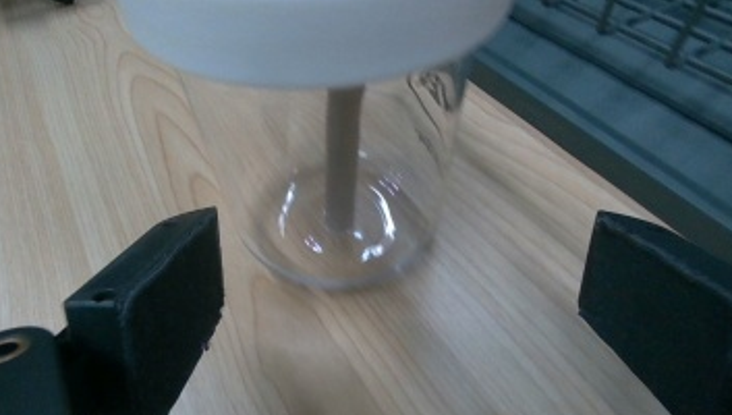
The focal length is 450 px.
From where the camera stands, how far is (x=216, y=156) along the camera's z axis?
190mm

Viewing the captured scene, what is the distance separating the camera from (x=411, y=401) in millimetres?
124

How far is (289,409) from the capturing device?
0.122 metres

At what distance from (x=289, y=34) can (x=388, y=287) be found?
93 millimetres

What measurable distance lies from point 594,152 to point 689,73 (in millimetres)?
53

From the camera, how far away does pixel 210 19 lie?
80 mm

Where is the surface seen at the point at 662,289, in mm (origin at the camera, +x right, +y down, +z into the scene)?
(48, 13, 74)

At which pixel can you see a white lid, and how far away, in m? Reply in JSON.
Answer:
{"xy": [314, 7], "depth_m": 0.075}

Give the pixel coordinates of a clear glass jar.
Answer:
(347, 185)

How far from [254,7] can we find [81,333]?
57 mm

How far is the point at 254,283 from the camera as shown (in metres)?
0.149

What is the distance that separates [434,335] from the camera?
13.8 centimetres

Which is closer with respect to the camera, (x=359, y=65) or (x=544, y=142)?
(x=359, y=65)

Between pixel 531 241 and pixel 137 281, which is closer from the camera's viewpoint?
pixel 137 281

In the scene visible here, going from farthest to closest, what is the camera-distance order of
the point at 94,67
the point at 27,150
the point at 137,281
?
the point at 94,67
the point at 27,150
the point at 137,281

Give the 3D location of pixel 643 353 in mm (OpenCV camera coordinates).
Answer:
(48, 25, 78)

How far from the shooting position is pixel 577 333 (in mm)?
138

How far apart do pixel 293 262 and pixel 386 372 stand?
0.045 meters

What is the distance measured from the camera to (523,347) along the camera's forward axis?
135mm
